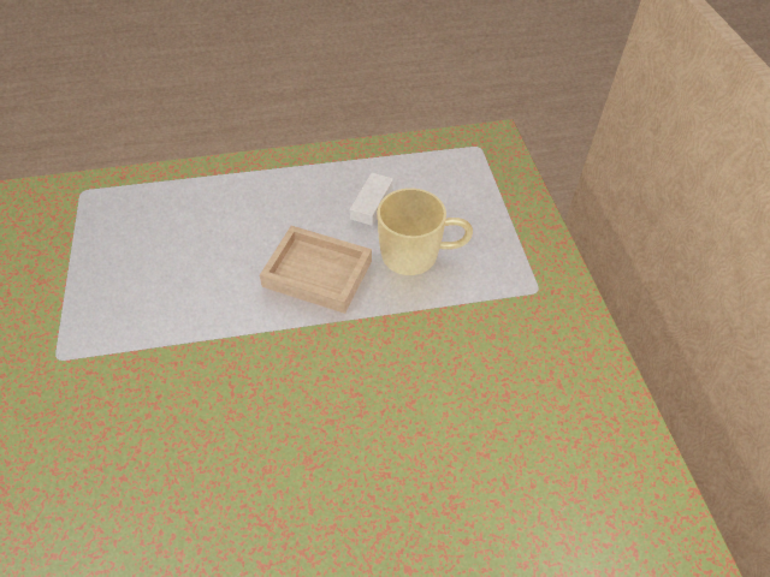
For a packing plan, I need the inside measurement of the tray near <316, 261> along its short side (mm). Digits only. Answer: 73
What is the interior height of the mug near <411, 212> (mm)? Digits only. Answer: 74
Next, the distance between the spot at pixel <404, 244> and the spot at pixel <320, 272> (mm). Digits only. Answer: 119
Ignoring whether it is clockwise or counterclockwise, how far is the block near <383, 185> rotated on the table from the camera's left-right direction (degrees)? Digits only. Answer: 69
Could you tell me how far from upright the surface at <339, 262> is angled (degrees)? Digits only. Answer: 90
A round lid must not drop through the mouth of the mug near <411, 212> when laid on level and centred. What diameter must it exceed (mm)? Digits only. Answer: 78
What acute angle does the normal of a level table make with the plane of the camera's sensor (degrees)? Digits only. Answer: 53
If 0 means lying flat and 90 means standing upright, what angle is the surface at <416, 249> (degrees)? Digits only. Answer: 88
